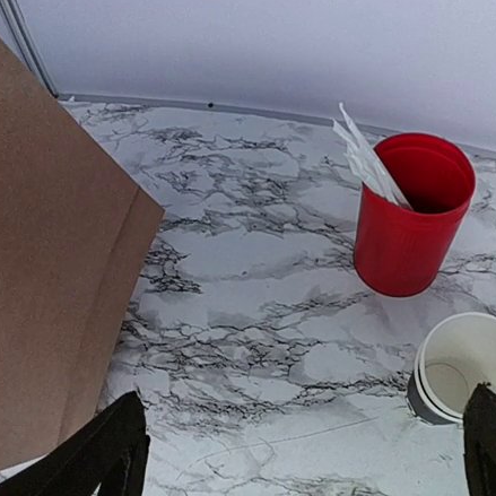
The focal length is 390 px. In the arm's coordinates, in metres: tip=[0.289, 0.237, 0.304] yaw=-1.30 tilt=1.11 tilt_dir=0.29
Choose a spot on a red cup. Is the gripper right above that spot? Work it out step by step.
Red cup: pixel (412, 217)
Spot straight below the gripper: (315, 461)
Offset right in the picture ≈ 0.086 m
Offset up in the picture ≈ 0.176 m
Picture right, in the arm's axes = (cos(yaw), sin(yaw)) = (cos(-1.30), sin(-1.30)) = (0.267, -0.964)
Picture up, in the arm's axes = (-sin(yaw), cos(yaw)) = (0.964, 0.267)
Move = offset right × picture right + offset up × picture up = 0.086 × (0.267, -0.964) + 0.176 × (0.964, 0.267) = (0.193, -0.036) m
Target = tip + move = (0.289, 0.237) + (0.193, -0.036) = (0.482, 0.201) m
Distance to move = √(0.193² + (-0.036)²) = 0.196 m
Lined up (within 0.02 m)? 0.196 ≥ 0.02, so no
